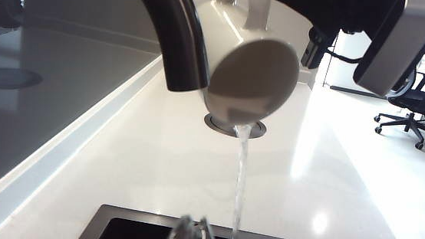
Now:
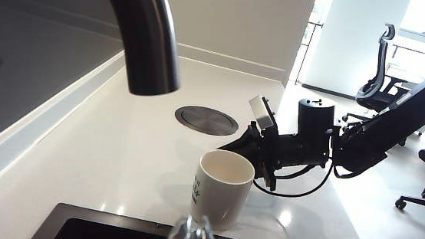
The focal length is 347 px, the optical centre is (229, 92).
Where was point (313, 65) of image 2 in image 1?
[340, 66]
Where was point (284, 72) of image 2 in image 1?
[309, 74]
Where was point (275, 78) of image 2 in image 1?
[301, 80]
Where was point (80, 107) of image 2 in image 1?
[116, 117]
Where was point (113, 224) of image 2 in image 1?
[152, 222]
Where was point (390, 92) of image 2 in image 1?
[423, 89]
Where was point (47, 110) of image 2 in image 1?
[87, 120]
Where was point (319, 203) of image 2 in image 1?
[351, 200]
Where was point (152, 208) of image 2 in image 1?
[187, 208]
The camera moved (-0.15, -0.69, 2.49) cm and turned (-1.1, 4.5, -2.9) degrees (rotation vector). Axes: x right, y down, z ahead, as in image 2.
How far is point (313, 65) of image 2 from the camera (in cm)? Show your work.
Same point in image 1: (340, 66)
Lens distortion: small
Without the rotation = (340, 66) rotated by (1.1, -4.5, 2.9) degrees = (312, 65)
Shift in x = 312 - 313 = -1 px, too small to triangulate
Depth by eye ≈ 439.7 cm
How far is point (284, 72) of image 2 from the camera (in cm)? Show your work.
Same point in image 1: (309, 74)
Lens distortion: small
Without the rotation = (309, 74) rotated by (1.1, -4.5, 2.9) degrees = (282, 71)
Shift in x = 282 - 284 = -2 px, too small to triangulate
Depth by eye ≈ 143.7 cm
